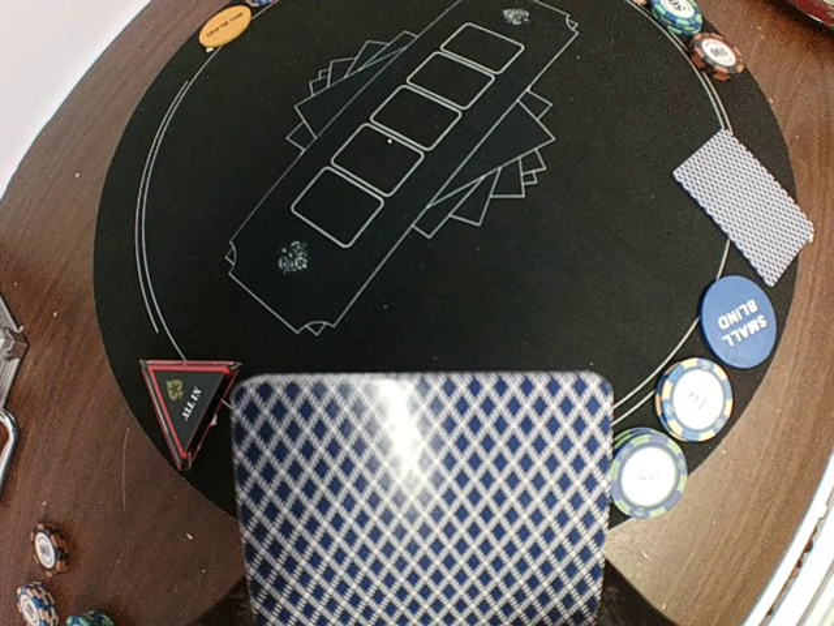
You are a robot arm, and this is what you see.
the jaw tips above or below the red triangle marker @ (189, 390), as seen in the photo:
below
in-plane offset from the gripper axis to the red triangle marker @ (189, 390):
13.3 centimeters to the left, 3.4 centimeters down
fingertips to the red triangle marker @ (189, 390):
18.0 centimeters
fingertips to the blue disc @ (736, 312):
19.3 centimeters
